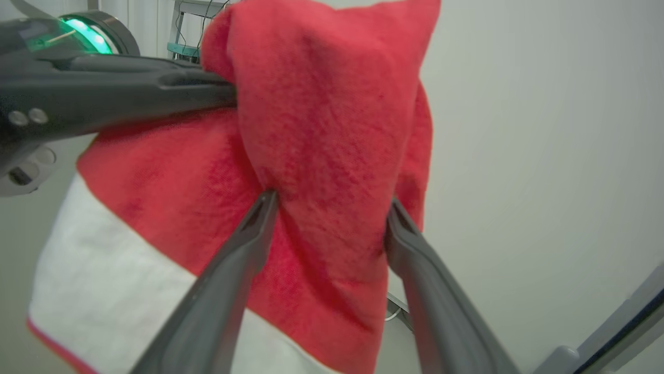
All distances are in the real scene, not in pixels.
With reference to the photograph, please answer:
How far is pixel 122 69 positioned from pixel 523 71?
2.005ft

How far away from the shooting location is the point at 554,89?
0.45m

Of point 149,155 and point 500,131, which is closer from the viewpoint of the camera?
point 149,155

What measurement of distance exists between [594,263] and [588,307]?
101 millimetres

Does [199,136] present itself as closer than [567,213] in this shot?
Yes

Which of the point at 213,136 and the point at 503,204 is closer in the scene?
the point at 213,136

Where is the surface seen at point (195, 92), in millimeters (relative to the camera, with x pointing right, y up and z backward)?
(-53, 37, -99)

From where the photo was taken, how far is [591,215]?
0.46 meters

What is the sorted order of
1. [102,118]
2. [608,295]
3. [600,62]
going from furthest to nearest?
1. [608,295]
2. [600,62]
3. [102,118]

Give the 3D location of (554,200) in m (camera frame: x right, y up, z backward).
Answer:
(0.448, -0.027, -0.488)

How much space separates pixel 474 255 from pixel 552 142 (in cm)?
29.0

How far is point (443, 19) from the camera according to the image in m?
0.52

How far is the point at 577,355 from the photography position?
0.53 metres

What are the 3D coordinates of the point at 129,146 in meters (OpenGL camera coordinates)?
(-0.077, 0.015, -0.097)

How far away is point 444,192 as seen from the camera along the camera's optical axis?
1.982 feet

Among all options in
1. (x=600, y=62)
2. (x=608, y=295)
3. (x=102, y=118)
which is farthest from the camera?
(x=608, y=295)

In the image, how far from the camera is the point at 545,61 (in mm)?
447

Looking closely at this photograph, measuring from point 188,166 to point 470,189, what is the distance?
0.60 m

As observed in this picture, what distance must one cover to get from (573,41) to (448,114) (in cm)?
23.7

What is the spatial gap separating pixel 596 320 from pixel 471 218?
12.45 inches

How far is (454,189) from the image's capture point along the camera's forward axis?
23.22 inches

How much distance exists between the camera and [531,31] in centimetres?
44.8

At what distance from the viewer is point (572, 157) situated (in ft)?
1.50
